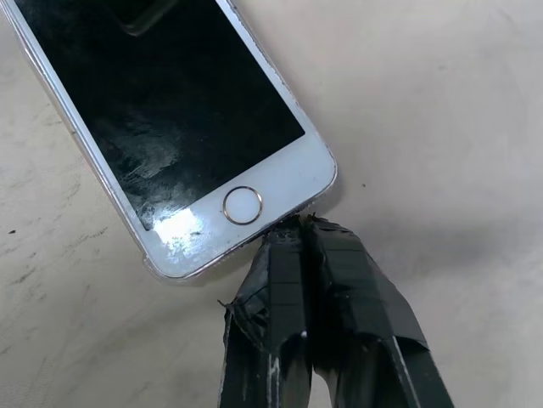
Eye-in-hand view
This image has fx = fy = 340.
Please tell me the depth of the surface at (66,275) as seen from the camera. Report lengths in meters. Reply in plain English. Around 0.096 metres.
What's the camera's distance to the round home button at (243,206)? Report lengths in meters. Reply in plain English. About 0.092 metres from the camera.
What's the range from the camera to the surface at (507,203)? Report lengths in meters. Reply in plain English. The camera is 0.103 metres from the surface at (507,203).
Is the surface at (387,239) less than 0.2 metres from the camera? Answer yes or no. Yes.
